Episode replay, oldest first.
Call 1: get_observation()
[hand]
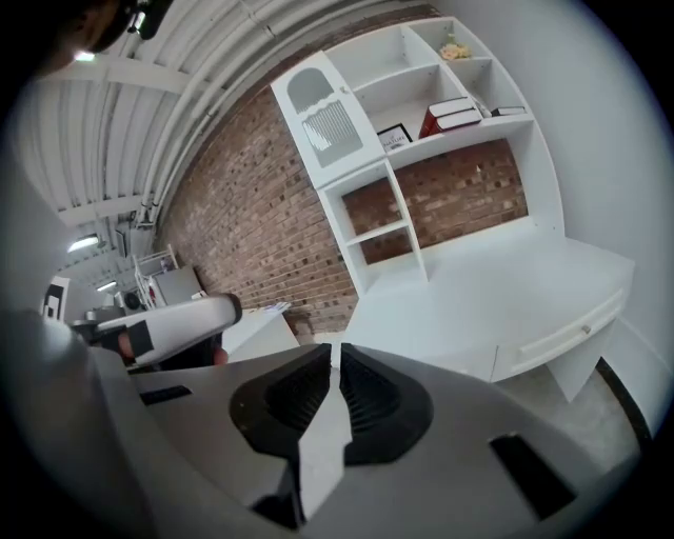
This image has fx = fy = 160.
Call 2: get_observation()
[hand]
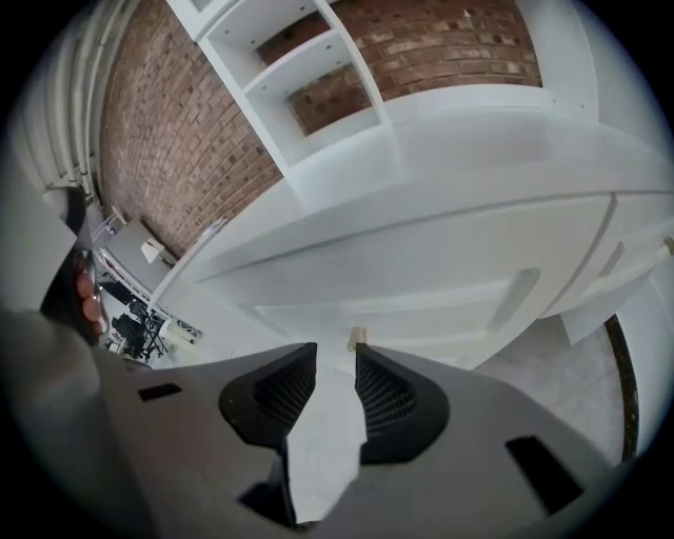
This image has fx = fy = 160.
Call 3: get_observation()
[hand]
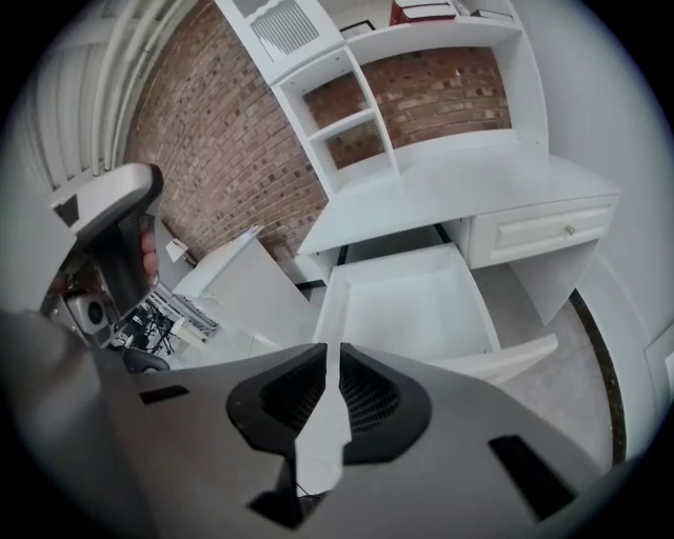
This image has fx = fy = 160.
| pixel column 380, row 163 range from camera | 67.2 cm. |
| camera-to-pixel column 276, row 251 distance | 132.5 cm. |
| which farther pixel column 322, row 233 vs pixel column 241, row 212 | Pixel column 241, row 212. |
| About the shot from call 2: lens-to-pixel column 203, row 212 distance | 92.6 cm. |
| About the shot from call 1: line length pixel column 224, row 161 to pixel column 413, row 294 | 169.9 cm. |
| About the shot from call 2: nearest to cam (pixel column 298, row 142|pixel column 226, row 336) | Pixel column 298, row 142. |
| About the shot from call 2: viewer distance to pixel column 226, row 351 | 108.6 cm. |
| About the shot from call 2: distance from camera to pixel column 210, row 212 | 91.5 cm. |
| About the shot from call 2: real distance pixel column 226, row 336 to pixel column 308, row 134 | 101.6 cm. |
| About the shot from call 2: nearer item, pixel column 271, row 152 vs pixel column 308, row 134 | Pixel column 271, row 152. |
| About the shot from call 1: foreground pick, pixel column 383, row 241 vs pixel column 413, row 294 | Pixel column 413, row 294. |
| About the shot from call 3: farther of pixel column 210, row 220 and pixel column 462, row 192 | Pixel column 210, row 220. |
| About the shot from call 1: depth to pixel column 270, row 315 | 97.2 cm. |
